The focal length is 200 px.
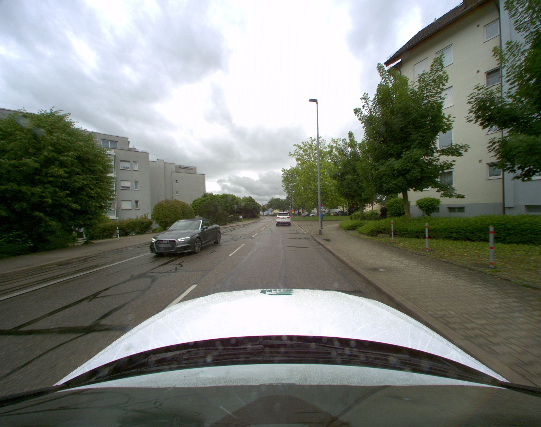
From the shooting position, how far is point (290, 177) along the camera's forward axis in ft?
161

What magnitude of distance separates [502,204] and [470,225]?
7.54 m

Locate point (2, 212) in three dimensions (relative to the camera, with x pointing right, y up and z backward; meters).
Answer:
(-11.48, -0.01, -8.55)

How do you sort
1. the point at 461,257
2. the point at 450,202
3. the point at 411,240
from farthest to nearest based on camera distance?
the point at 450,202 > the point at 411,240 > the point at 461,257

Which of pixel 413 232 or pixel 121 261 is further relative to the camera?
pixel 413 232

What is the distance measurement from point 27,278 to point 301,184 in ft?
121

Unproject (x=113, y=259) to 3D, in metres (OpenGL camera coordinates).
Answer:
(-6.08, -1.76, -7.66)

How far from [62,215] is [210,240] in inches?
345

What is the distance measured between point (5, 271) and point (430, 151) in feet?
54.6

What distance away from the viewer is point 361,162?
11.2 metres

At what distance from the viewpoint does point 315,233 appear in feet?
44.2

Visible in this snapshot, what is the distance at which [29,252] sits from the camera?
10.1m

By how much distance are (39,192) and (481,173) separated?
78.9 ft

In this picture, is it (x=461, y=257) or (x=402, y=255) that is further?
(x=402, y=255)

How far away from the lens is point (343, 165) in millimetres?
17768

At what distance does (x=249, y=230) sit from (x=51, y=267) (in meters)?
13.0

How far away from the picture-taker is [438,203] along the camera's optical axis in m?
13.7

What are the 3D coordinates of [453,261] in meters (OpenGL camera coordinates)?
(4.57, -1.24, -5.18)

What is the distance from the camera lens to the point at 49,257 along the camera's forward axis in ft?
28.0

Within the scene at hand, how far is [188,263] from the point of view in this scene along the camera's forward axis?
651cm

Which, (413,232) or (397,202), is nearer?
(413,232)

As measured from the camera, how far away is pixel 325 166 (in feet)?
63.3

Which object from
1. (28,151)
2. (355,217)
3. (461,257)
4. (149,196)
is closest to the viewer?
(461,257)
